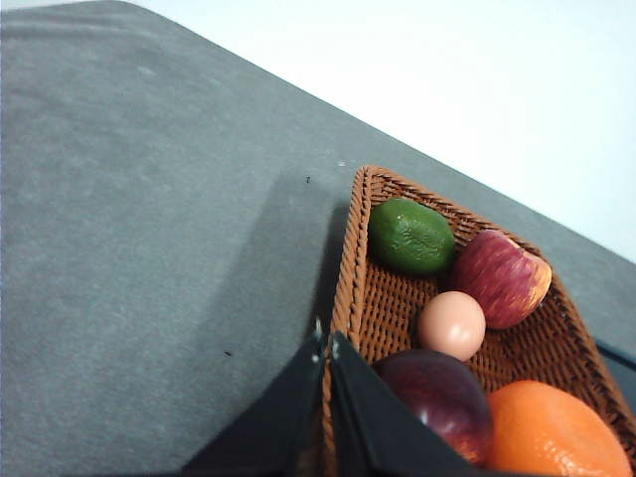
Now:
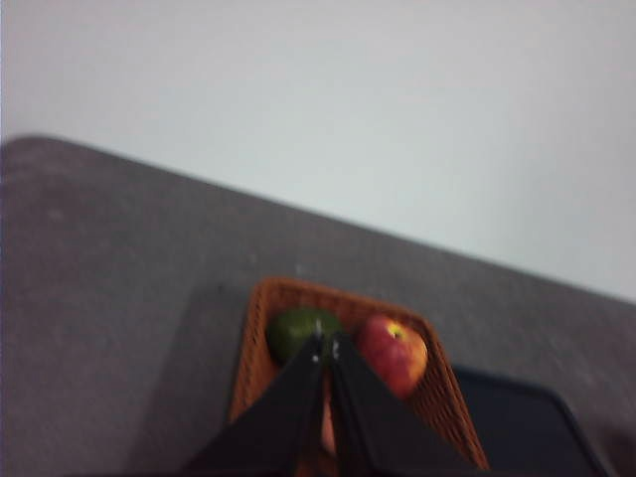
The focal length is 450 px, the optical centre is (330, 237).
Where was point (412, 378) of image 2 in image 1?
[533, 299]
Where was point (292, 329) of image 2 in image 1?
[400, 219]
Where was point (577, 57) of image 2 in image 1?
out of view
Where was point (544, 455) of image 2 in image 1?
out of view
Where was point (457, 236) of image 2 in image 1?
[553, 197]
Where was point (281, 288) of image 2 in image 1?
[385, 181]
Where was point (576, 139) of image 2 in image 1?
out of view
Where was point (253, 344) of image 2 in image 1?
[362, 218]
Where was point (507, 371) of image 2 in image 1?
[606, 338]
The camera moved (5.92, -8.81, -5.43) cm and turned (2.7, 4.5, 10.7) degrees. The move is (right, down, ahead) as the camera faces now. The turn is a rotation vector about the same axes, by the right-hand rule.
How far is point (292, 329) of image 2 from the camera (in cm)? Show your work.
Match in image 1: (400, 219)
Lens distortion: small
Corrected for the turn = (400, 219) rotated by (-2.7, -4.5, -10.7) degrees = (362, 231)
Disparity in y = 231 - 329 = -98 px
Pixels from centre = 231 - 237 = -6 px
Depth = (focal length * move down - pixels from centre * move ahead) / disparity = (450 * (-8.81) - (-6) * (-5.43)) / (-98) = (-3964.5 - 32.58) / (-98) = -3997.08 / (-98) = 40.8 cm
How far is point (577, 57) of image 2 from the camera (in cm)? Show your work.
Match in image 1: out of view, so can't triangulate
Depth by eye: about 68.1 cm
